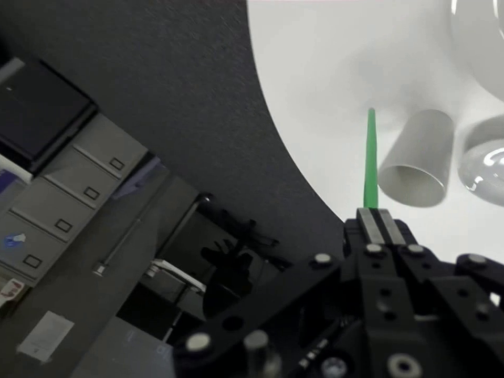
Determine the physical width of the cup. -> 7.2cm.
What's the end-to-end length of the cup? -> 12.6cm.
